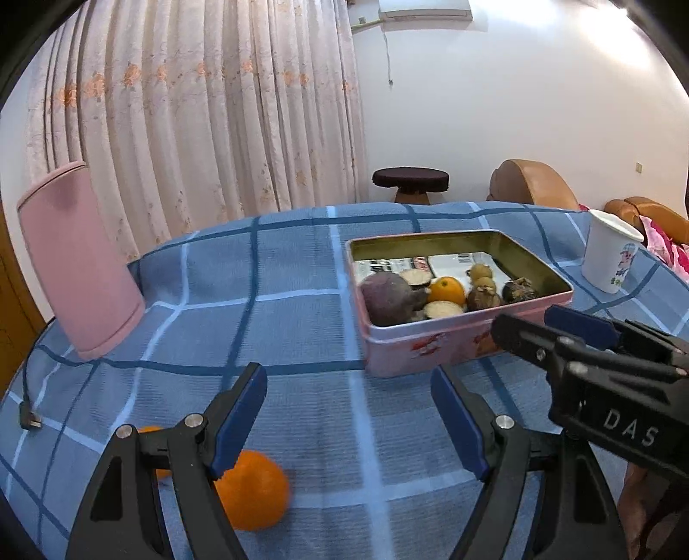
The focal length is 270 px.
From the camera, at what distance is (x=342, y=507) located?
112 millimetres

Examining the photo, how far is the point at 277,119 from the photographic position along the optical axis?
3.906 feet

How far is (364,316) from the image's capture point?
0.178 metres

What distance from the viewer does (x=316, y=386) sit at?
0.187 meters

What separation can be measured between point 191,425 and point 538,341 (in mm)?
137

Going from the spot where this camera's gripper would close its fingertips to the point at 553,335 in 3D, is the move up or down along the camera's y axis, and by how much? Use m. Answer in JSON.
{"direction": "up", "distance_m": 0.018}

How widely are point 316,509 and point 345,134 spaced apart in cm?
231.2

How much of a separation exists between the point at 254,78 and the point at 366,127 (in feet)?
4.798

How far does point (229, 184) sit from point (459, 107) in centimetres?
202.2

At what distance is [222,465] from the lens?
0.200ft

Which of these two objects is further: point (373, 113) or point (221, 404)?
point (373, 113)

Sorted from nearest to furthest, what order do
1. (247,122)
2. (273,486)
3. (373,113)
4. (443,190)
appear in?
(273,486)
(247,122)
(443,190)
(373,113)

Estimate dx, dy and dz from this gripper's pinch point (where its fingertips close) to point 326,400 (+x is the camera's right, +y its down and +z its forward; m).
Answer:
(-0.014, 0.038, 0.046)

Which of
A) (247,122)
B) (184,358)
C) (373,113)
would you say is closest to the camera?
(184,358)

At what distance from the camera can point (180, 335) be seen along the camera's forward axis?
0.241 m

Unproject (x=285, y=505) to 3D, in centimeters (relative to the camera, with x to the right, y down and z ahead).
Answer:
(-3.2, 10.8, 10.3)

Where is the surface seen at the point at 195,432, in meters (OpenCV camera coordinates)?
(-0.047, 0.042, 0.065)

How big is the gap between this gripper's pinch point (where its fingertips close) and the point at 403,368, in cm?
6.9

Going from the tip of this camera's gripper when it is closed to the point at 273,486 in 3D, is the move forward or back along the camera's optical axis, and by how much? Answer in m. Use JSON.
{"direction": "back", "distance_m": 0.028}

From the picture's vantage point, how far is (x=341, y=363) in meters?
0.205

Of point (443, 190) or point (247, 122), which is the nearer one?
point (247, 122)

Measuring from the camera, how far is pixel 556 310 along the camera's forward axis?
0.451 ft

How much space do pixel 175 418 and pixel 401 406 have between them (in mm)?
172

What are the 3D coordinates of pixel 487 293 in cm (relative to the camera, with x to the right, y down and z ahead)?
(12.3, -0.3, 21.1)

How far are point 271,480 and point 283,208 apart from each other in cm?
151.2

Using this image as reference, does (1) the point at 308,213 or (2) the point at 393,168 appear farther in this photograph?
(2) the point at 393,168

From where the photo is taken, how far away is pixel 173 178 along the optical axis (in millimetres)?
817
